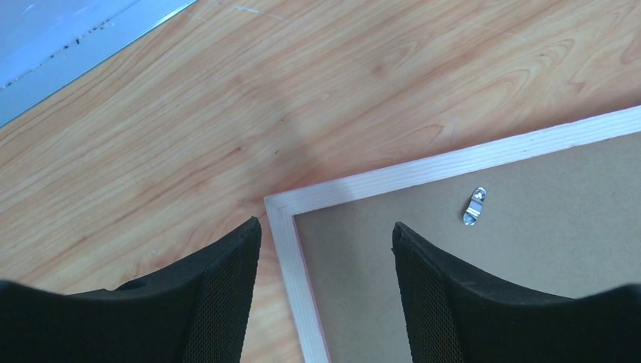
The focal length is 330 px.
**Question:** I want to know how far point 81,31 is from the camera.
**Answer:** 21 centimetres

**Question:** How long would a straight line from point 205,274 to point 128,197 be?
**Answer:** 17 centimetres

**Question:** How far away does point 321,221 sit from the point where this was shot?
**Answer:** 21 centimetres

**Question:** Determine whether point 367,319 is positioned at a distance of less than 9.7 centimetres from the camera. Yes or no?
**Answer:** No

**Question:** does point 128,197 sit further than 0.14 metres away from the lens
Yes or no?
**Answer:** Yes

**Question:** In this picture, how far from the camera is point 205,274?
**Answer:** 9 centimetres

